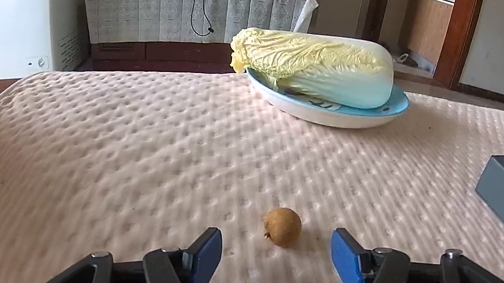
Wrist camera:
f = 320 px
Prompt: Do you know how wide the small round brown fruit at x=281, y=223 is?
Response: I'd estimate 0.022 meters.

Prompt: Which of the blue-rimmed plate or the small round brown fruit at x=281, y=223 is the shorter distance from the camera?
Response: The small round brown fruit sits closer.

